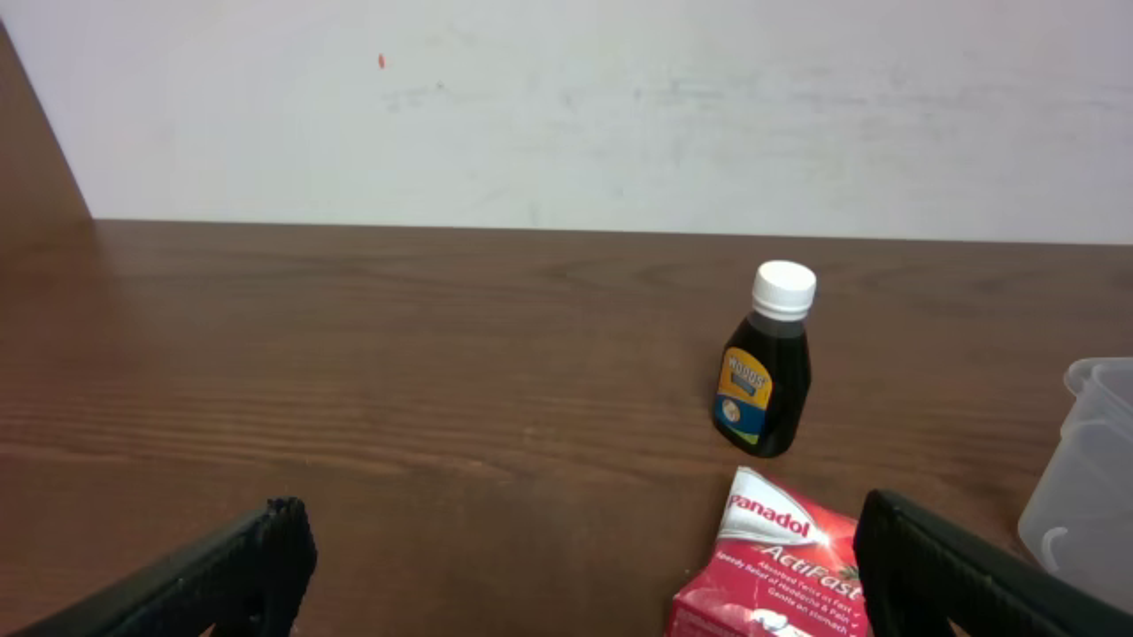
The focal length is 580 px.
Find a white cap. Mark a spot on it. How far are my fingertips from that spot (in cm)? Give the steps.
Where the fingertips would meet: at (565, 522), depth ≈ 9.5 cm
White cap: at (785, 280), depth ≈ 28.7 cm
Forward = object depth - fingertip depth = 28.7 - 9.5 = 19.2 cm
Right of the fingertips ≈ 10.8 cm
Down from the fingertips ≈ -5.3 cm
Total distance = √(forward² + right² + down²) = √(19.2² + 10.8² + (-5.3)²) = 22.7 cm
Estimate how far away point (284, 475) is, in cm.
32.2
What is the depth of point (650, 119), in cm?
55.1
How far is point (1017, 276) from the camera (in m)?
0.535
